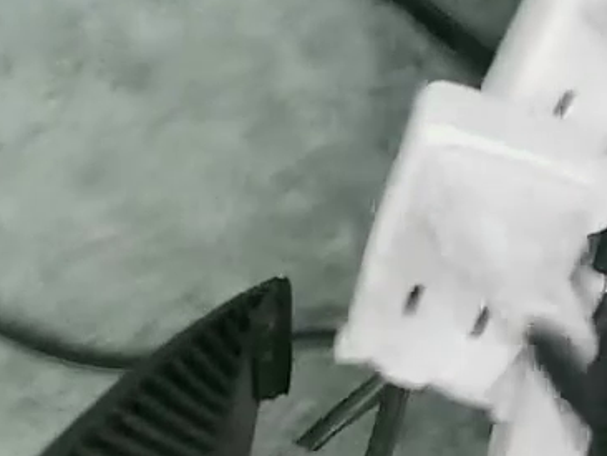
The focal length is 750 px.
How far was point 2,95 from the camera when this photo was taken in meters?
0.155

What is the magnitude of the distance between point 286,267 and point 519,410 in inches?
2.26

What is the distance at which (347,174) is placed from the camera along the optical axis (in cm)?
15.8

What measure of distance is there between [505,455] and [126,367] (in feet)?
0.279

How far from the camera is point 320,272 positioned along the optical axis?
0.167 metres

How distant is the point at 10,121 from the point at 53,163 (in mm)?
12

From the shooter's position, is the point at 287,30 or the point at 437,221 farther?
the point at 287,30

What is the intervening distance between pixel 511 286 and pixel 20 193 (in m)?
0.105

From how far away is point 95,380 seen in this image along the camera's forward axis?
7.06 inches

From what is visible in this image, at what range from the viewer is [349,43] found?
148 millimetres

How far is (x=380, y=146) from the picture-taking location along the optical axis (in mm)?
156

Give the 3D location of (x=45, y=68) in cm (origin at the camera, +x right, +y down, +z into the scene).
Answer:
(-5.1, -3.2, 15.3)

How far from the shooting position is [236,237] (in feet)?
0.541

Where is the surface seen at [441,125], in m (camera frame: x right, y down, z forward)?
(0.022, -0.017, 0.119)

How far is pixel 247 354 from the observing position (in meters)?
0.108

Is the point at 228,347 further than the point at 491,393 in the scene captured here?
No

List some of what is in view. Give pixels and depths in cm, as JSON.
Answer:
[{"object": "white outlet socket", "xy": [481, 244], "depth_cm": 11.8}]

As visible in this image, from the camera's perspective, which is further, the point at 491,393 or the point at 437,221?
the point at 491,393
